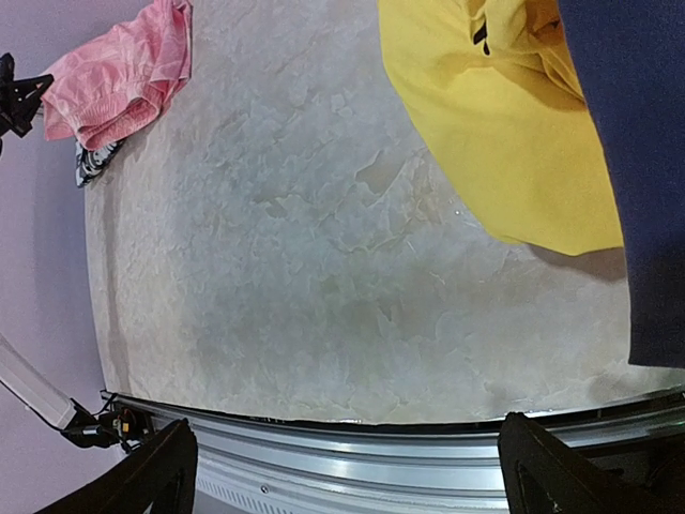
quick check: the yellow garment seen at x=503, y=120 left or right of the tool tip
Right
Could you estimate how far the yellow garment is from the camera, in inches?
About 5.1 in
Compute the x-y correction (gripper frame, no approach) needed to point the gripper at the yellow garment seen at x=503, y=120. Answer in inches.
2.5 in to the right; 3.2 in up
